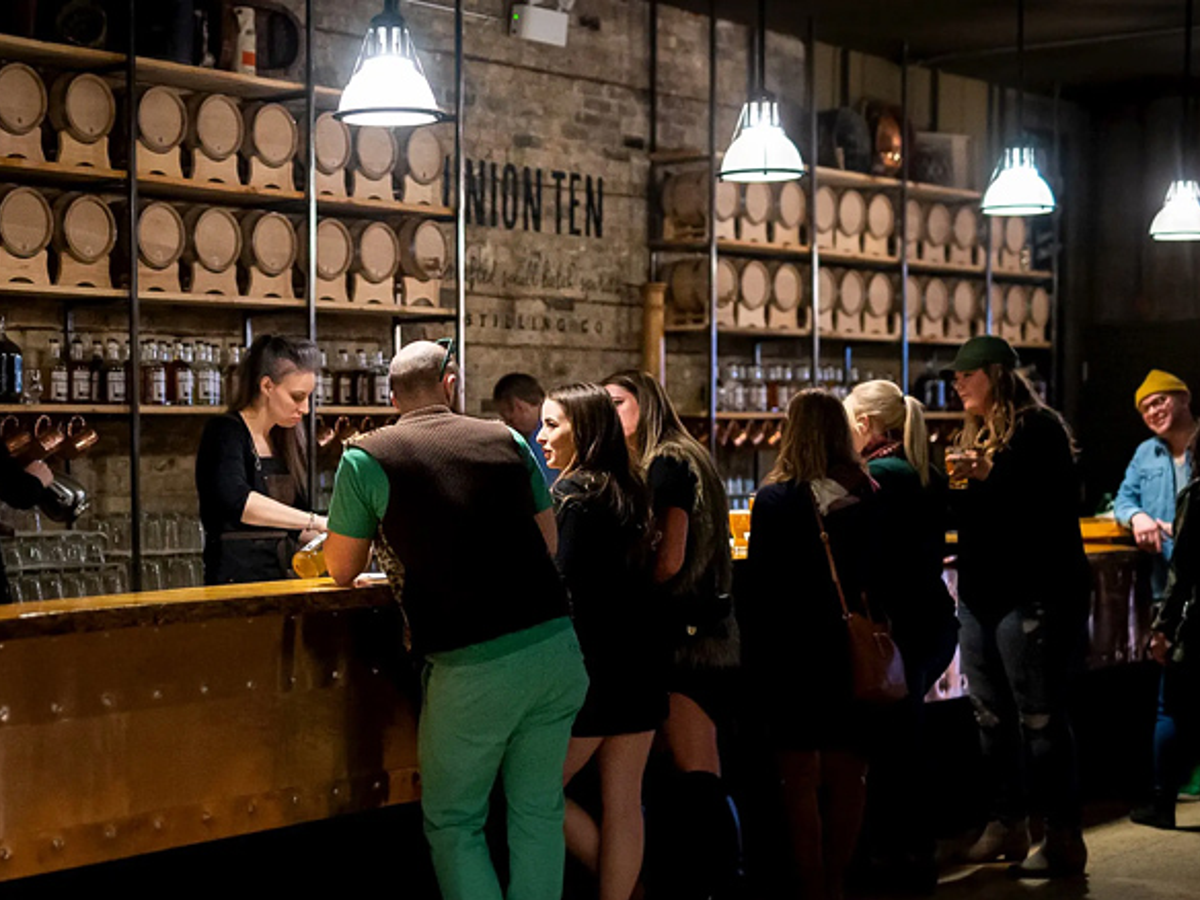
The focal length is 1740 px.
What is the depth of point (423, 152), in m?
7.266
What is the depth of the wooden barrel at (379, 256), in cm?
714.5
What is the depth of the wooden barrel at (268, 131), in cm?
671.1
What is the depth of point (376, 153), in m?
7.109
